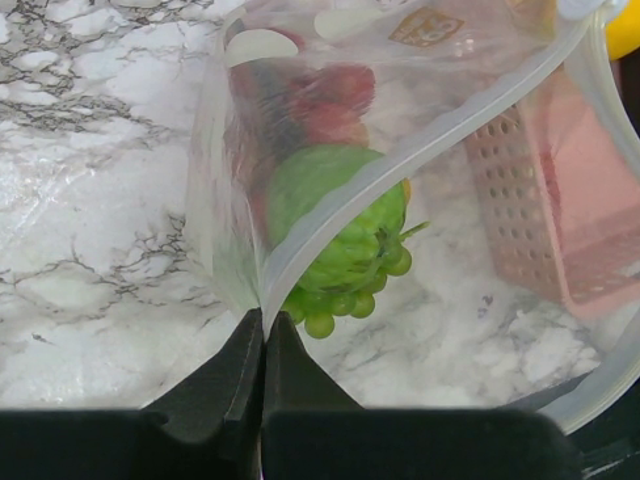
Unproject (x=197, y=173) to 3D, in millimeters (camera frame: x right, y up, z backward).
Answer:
(-81, 44, -338)

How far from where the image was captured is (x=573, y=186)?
1.395 ft

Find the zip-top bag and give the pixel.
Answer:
(433,78)

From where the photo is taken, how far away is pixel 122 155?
32.9 centimetres

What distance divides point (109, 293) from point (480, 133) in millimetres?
280

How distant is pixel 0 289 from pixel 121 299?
2.92 inches

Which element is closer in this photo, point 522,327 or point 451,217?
point 451,217

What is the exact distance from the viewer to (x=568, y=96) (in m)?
0.41

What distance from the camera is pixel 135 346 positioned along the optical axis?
1.121 feet

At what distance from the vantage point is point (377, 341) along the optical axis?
39.4 centimetres

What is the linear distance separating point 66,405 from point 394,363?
0.24 m

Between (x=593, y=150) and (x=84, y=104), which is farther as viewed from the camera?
(x=593, y=150)

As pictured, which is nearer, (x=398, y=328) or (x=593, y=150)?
(x=398, y=328)

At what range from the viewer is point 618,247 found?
0.42 metres

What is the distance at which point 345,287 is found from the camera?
9.88 inches

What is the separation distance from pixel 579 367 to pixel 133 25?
44.3 cm

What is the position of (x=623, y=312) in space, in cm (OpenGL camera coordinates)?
(26.7, -6.4, -46.1)

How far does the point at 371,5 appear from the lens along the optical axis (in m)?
0.36
